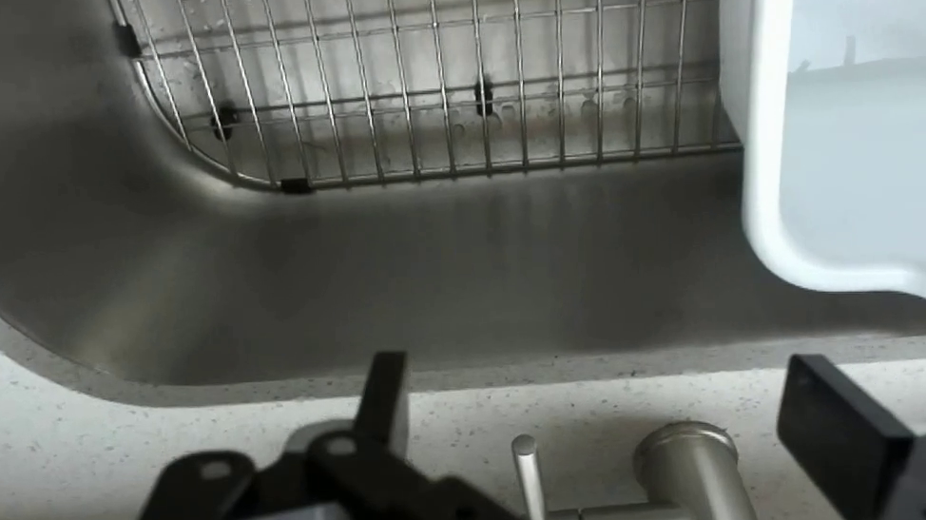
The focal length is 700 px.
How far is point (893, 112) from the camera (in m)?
0.44
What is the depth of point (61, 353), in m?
0.36
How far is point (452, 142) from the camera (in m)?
0.52
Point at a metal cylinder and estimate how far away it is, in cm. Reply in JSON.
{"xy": [686, 458], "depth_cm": 34.6}
